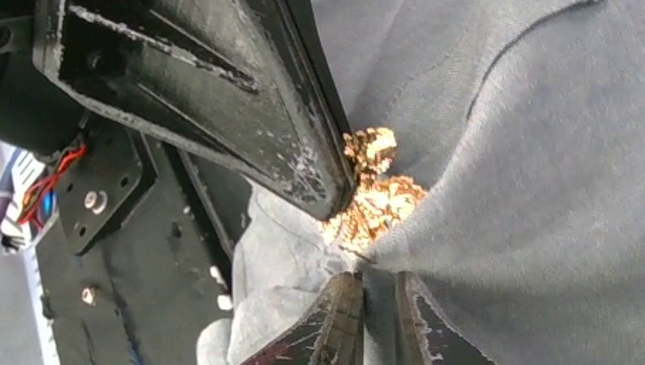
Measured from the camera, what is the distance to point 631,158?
0.555ft

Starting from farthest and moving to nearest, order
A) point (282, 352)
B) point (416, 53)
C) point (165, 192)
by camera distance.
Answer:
point (165, 192) → point (416, 53) → point (282, 352)

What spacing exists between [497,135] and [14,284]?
356mm

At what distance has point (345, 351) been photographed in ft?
0.344

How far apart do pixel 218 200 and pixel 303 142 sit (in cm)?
17.9

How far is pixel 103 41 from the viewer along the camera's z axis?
0.171m

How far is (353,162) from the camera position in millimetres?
161

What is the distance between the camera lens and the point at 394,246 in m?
0.152

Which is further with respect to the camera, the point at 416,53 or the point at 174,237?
the point at 174,237

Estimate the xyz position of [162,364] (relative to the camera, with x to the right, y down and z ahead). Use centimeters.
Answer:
(-7.4, 8.6, 29.7)

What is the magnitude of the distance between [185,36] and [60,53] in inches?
1.29

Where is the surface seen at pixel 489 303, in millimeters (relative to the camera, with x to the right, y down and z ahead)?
(46, 33, 162)

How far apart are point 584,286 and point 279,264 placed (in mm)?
130

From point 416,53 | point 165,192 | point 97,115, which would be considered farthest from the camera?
point 97,115

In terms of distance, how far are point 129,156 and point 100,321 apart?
9.5 centimetres

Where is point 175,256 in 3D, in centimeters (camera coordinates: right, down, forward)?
(-7.4, 3.8, 32.3)

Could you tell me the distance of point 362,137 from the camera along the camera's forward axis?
0.162 m

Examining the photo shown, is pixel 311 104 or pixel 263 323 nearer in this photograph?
pixel 311 104

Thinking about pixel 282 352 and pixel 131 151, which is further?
pixel 131 151

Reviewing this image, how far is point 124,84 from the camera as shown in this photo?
0.175m

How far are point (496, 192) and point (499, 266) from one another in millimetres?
20

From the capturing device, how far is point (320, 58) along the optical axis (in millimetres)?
162

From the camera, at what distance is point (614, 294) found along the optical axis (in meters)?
0.160
